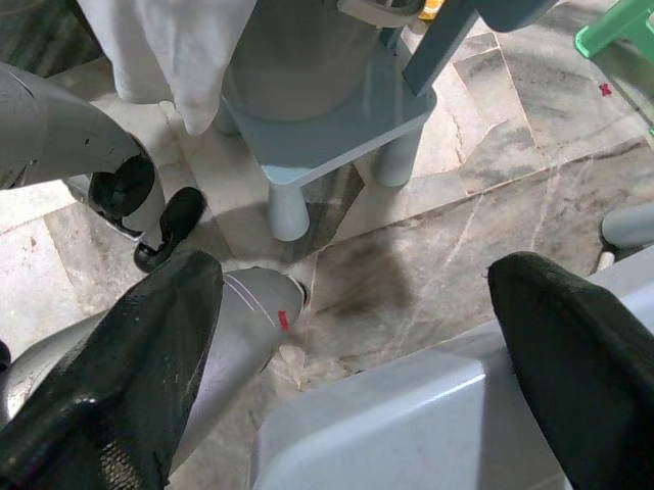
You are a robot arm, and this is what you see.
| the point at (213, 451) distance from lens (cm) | 75.2 |
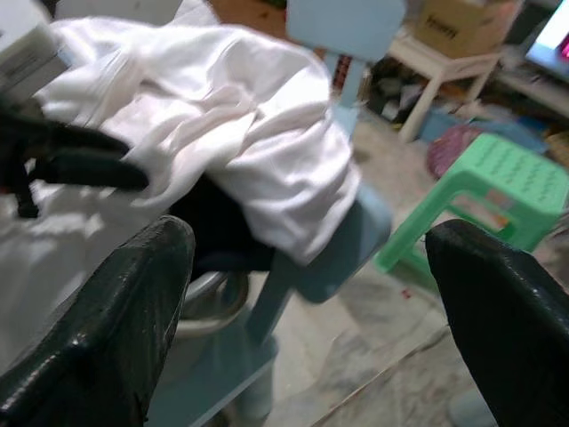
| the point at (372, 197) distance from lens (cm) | 36.3 |
